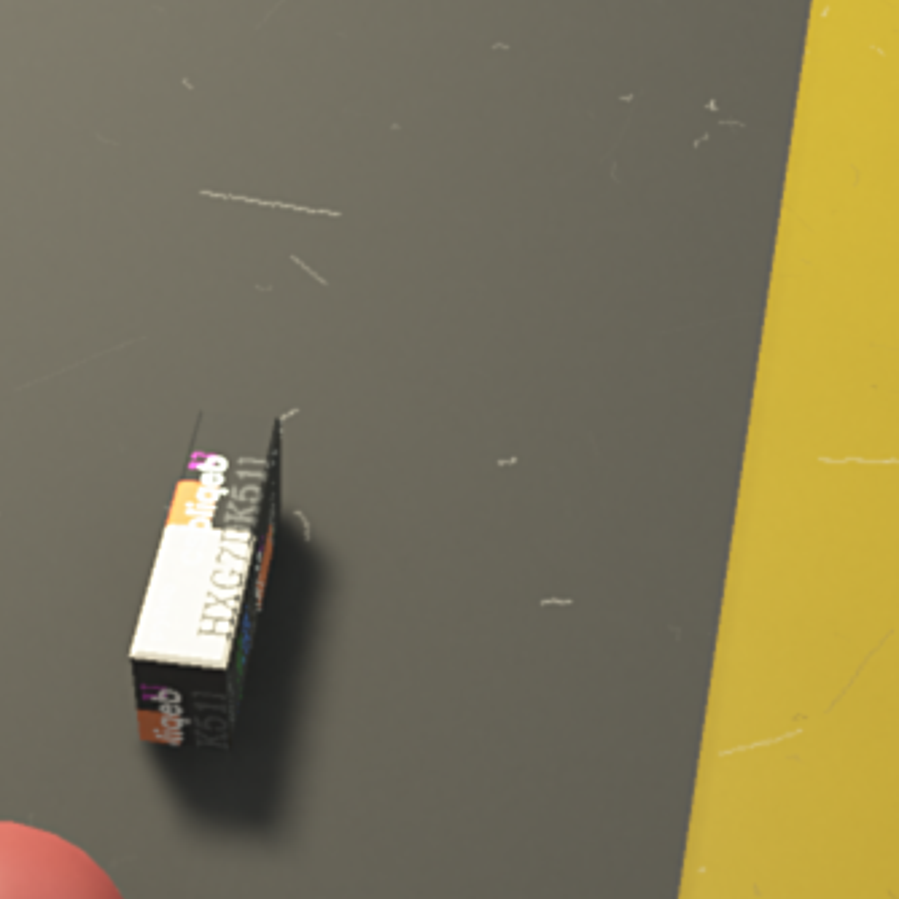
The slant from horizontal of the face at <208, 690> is 90°.
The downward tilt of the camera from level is 46°.
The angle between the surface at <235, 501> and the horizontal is 0°.
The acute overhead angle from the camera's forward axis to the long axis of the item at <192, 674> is 1°.
